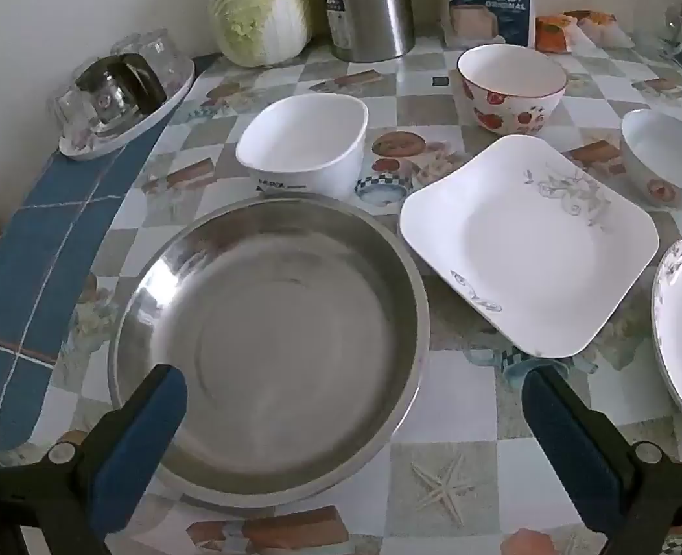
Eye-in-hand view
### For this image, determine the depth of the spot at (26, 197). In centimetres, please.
50 cm

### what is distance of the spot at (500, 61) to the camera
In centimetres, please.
36 cm

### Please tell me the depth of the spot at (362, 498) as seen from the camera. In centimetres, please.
21 cm

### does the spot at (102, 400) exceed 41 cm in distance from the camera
no

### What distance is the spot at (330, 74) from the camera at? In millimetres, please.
491 mm

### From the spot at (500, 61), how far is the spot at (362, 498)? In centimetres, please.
43 cm

